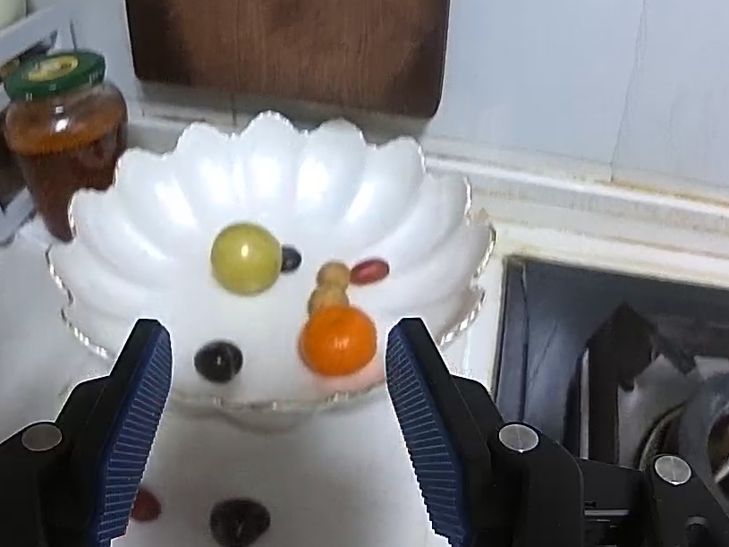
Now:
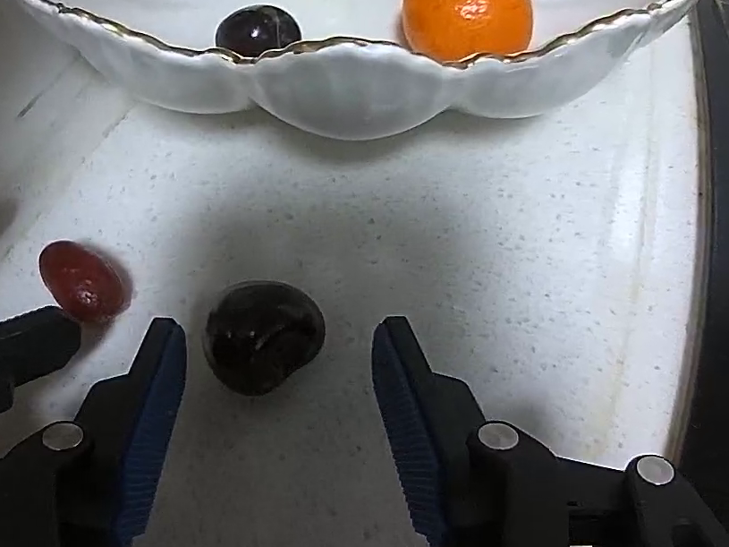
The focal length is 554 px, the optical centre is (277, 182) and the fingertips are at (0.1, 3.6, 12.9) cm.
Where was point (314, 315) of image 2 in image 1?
[263, 511]
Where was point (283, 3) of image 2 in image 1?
[230, 332]
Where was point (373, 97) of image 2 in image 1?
[285, 411]
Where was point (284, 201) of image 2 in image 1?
[237, 452]
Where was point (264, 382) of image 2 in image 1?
[241, 542]
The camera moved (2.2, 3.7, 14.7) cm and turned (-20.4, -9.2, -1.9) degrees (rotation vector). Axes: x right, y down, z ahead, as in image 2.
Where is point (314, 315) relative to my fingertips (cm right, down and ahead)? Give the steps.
In image 1: (263, 511)
Lens distortion: too large to triangulate
Estimated depth: about 12.8 cm
Right of the camera = (x - centre x) * depth / focal length = (314 - 277) * 12.8 / 554 = 0.9 cm
Down from the camera = (y - centre y) * depth / focal length = (315 - 182) * 12.8 / 554 = 3.1 cm
Offset = (right, down, depth) - fingertips = (0.9, 3.1, 12.8) - (0.1, 3.6, 12.9) = (0.8, -0.5, -0.1) cm
Would closing now pinch that exact spot? yes
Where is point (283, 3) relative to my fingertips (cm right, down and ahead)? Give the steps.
In image 1: (230, 332)
Lens distortion: too large to triangulate
Estimated depth: about 22.4 cm
Right of the camera: about 0.2 cm
Down from the camera: about -7.5 cm
Offset = (right, down, depth) - fingertips = (0.2, -7.5, 22.4) - (0.1, 3.6, 12.9) = (0.1, -11.1, 9.5) cm
Would closing now pinch that exact spot? no
